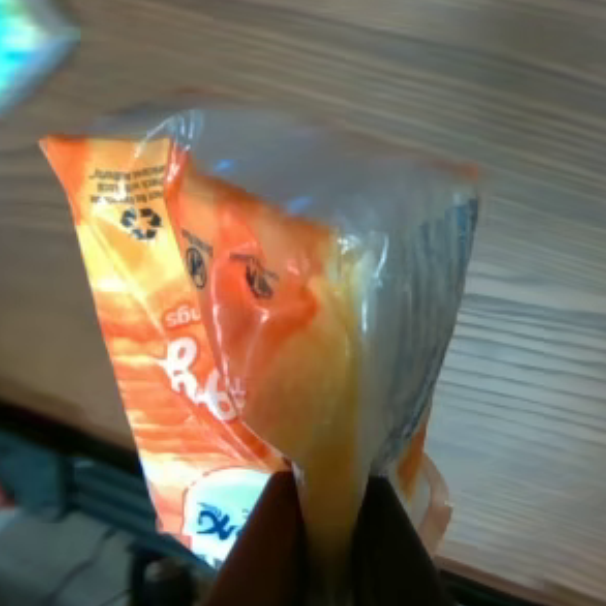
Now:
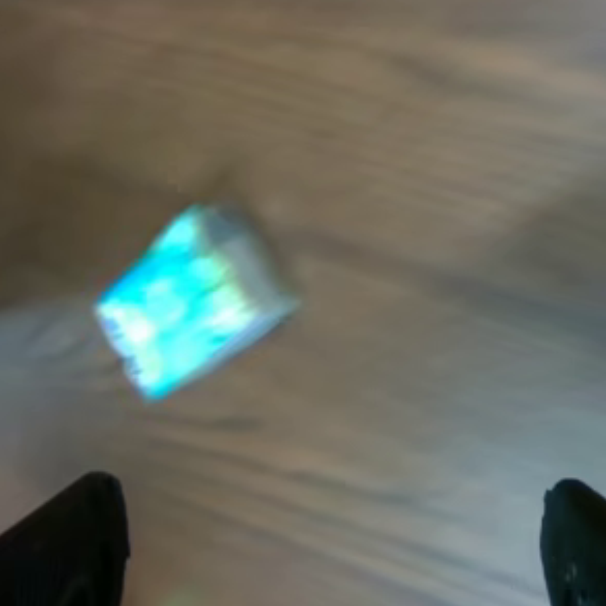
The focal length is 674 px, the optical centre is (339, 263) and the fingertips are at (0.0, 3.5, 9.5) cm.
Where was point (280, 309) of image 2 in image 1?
[69, 34]
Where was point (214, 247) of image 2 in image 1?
out of view
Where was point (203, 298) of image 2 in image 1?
out of view
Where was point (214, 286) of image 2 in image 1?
[6, 13]
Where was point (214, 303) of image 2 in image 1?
[8, 26]
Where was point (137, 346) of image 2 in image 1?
out of view
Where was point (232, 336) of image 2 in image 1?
[30, 55]
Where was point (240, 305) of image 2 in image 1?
[32, 28]
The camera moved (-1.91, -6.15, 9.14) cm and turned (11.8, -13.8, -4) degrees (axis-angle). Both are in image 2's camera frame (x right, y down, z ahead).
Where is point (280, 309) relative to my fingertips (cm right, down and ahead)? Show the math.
In image 1: (69, 34)
Lens distortion: small
Without the rotation = (69, 34) rotated by (-11.8, 13.8, 4) degrees = (262, 179)
Disparity in y = 179 − 309 = -130 px
Pixels from centre = 179 − 263 = -84 px
Depth = (focal length × move down − pixels from centre × move ahead) / disparity = (674 × (-6.15) − (-84) × 9.14) / (-130) = (-4145.1 − (-767.76)) / (-130) = -3377.34 / (-130) = 26.0 cm
Right of the camera = (x − centre x) × depth / focal length = (280 − 339) × 26.0 / 674 = -2.3 cm
Down from the camera = (y − centre y) × depth / focal length = (309 − 263) × 26.0 / 674 = 1.8 cm
Offset = (right, down, depth) − fingertips = (-2.3, 1.8, 26.0) − (0.0, 3.5, 9.5) = (-2.3, -1.7, 16.5) cm
Between the fingers? no
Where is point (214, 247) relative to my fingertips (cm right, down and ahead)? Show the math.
In image 1: out of view, so can't triangulate
Depth by eye ≈ 24.7 cm
Right of the camera = (x − centre x) × depth / focal length = (214 − 339) × 24.7 / 674 = -4.6 cm
Down from the camera = (y − centre y) × depth / focal length = (247 − 263) × 24.7 / 674 = -0.6 cm
Offset = (right, down, depth) − fingertips = (-4.6, -0.6, 24.7) − (0.0, 3.5, 9.5) = (-4.6, -4.1, 15.2) cm
Between the fingers? no
